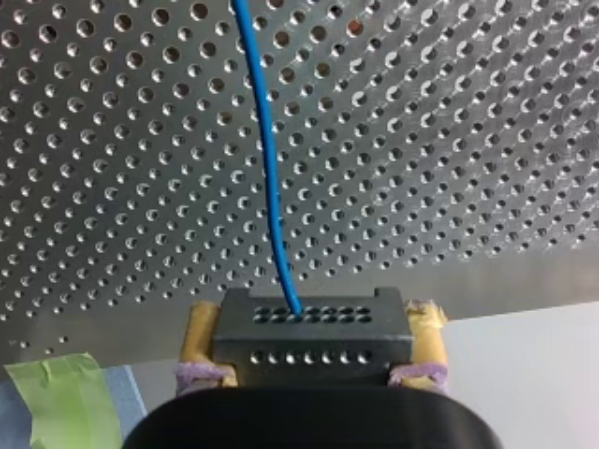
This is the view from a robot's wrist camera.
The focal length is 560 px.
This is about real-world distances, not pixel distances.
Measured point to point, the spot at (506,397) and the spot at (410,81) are 33.5 centimeters apart.
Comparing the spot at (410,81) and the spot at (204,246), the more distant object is the spot at (204,246).
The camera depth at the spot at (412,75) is 32.6 centimeters.
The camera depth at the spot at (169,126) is 33.3 centimeters.
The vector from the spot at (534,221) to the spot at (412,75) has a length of 14.2 centimeters.
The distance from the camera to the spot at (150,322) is 42.4 centimeters.
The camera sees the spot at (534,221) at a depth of 38.8 centimeters.
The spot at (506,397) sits 51.9 centimeters from the camera.
